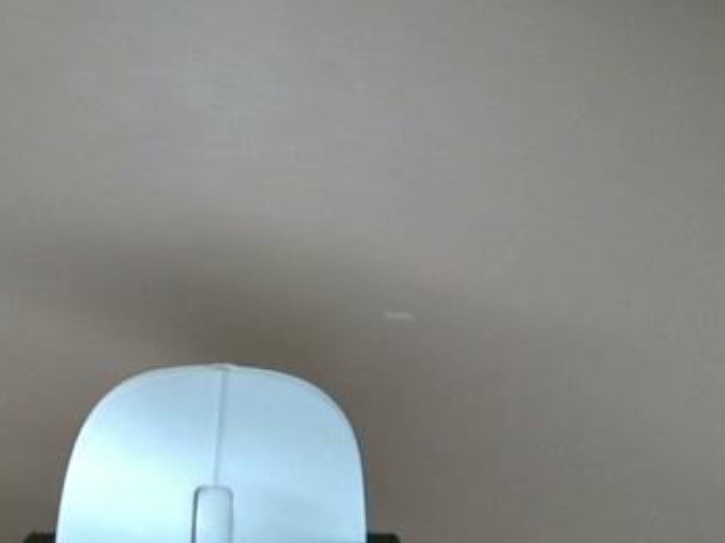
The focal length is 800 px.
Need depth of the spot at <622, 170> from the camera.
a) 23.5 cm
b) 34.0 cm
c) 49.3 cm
b)
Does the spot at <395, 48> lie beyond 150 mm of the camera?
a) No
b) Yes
b)
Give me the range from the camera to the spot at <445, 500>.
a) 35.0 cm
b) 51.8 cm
a)
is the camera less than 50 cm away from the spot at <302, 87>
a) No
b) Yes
b)
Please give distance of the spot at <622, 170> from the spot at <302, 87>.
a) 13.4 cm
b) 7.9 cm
a)
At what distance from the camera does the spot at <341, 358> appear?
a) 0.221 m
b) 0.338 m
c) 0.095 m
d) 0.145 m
b)
